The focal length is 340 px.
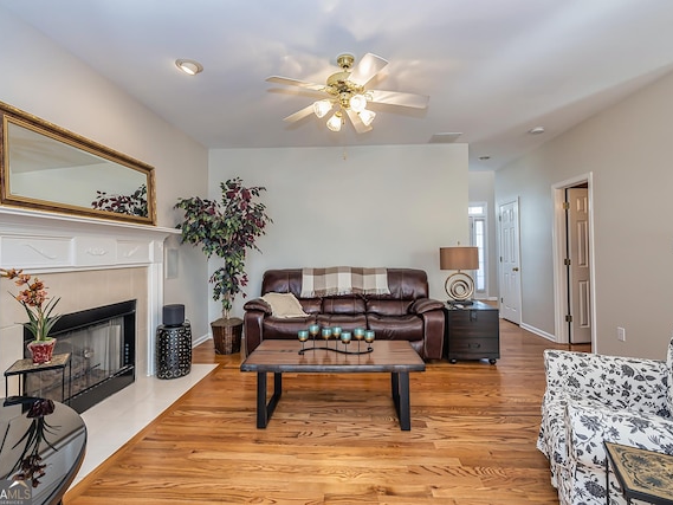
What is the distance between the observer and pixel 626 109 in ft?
10.2

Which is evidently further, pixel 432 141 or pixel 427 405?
pixel 432 141

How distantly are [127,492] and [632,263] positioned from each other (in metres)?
4.16

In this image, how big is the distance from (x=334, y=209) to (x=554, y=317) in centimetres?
317

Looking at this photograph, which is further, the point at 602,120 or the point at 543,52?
the point at 602,120

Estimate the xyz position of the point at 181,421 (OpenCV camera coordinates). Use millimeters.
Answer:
(-1064, 1161, 2311)

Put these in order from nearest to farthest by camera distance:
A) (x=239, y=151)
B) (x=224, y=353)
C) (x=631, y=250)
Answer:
(x=631, y=250) < (x=224, y=353) < (x=239, y=151)

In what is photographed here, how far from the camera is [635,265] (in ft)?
10.1

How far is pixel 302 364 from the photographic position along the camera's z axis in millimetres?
2170

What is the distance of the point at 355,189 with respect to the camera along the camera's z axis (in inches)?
179

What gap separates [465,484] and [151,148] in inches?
145

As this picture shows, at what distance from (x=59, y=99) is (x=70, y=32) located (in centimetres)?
44

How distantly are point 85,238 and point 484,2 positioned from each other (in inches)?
117

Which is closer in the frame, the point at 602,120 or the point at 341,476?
the point at 341,476

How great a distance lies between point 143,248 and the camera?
3061mm

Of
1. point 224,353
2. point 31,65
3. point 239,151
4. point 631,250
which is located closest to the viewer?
point 31,65

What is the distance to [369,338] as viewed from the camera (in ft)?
8.42

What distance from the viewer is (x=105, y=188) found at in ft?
8.67

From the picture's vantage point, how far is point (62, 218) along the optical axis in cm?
206

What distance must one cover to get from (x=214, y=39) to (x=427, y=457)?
2874 millimetres

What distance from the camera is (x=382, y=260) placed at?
4.54 metres

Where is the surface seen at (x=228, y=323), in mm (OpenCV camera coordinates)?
(-1245, 820, 3894)

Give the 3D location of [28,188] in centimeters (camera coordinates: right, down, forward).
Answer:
(-184, -38, 202)
